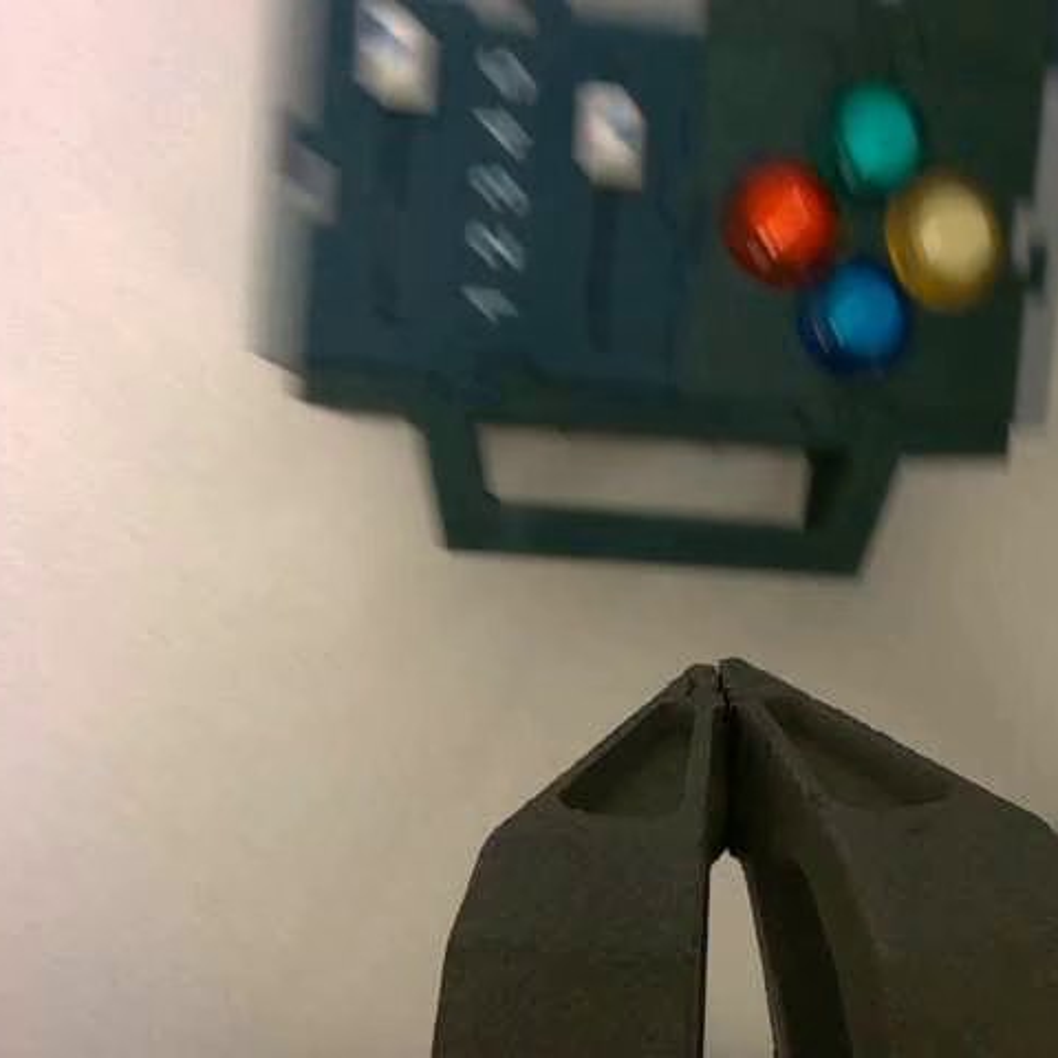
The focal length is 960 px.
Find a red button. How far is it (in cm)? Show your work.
Position in the image: (779, 214)
Endpoints: (780, 162), (780, 285)
Apparent size = 285 - 162 = 123 px
Real size ≈ 3.3 cm
Depth = focal length * real size / apparent size = 960 * 3.3 / 123 = 25.8 cm
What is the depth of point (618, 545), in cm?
27.1
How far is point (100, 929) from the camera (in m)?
0.338
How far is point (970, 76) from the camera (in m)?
0.263
